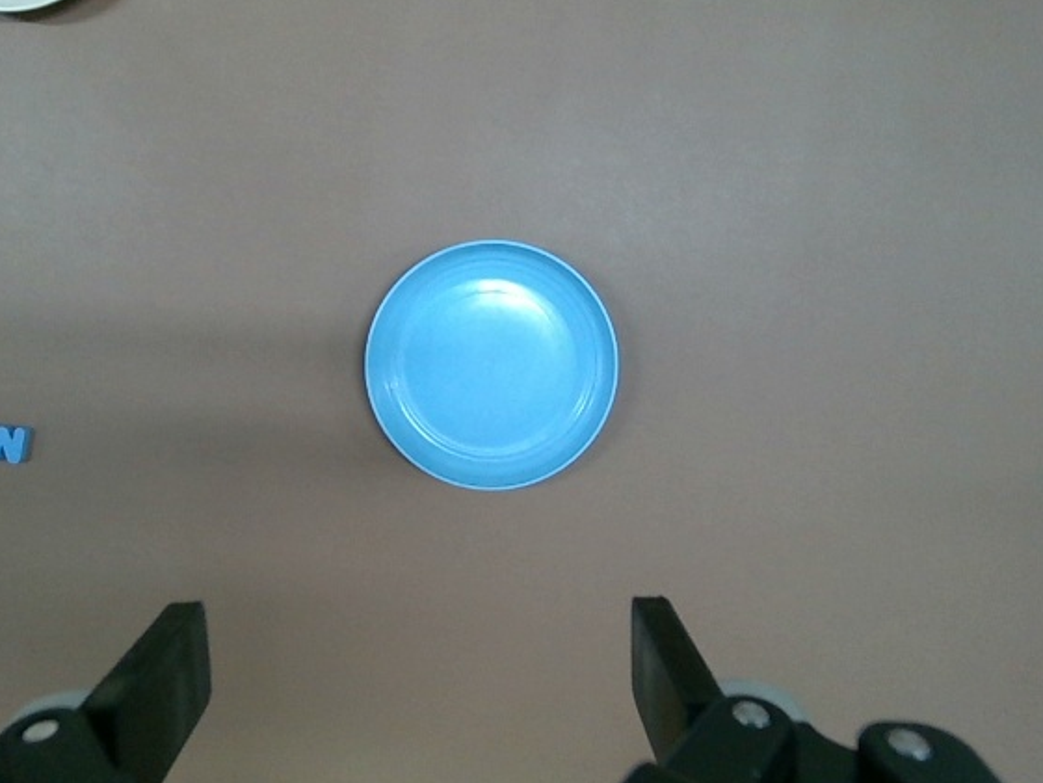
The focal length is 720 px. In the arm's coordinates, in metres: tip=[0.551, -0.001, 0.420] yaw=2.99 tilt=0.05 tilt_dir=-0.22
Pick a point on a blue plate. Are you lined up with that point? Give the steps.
Blue plate: at (491, 345)
Spot straight below the gripper: (474, 362)
Offset right in the image: about 0.014 m
Offset up in the image: about 0.014 m
Image right, in the arm's axes = (cos(yaw), sin(yaw)) = (cos(2.99), sin(2.99)) = (-0.989, 0.151)
Image up, in the arm's axes = (-sin(yaw), cos(yaw)) = (-0.151, -0.989)
Move = offset right * image right + offset up * image up = 0.014 * (-0.989, 0.151) + 0.014 * (-0.151, -0.989) = (-0.016, -0.012) m
Goal = tip + move = (0.551, -0.001) + (-0.016, -0.012) = (0.535, -0.013) m
Length of the move = sqrt((-0.016)^2 + (-0.012)^2) = 0.02000 m
Lined up (within 0.02 m)? 0.02000 >= 0.02, so no
